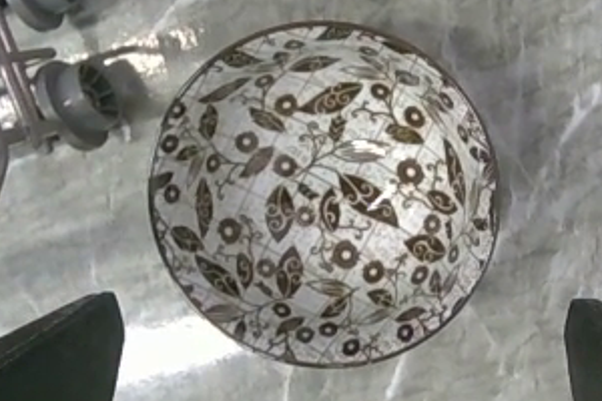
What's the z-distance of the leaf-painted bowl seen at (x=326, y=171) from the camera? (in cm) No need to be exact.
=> From the viewpoint of this photo, the leaf-painted bowl seen at (x=326, y=171) is 31 cm away.
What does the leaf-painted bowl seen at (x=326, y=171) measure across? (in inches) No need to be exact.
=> The physical width of the leaf-painted bowl seen at (x=326, y=171) comes out to 5 in.
